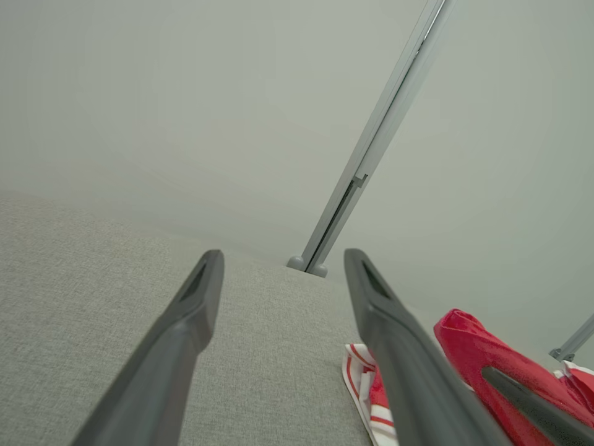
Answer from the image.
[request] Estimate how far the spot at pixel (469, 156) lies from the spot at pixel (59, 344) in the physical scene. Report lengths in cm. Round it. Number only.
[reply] 84
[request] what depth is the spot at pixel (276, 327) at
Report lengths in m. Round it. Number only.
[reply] 0.31
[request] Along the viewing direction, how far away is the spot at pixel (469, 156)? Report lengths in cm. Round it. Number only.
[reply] 75
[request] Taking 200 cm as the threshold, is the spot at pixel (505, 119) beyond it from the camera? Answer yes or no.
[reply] no
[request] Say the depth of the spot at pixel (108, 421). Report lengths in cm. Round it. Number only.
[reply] 5
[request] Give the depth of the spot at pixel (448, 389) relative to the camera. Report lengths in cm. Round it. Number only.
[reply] 6
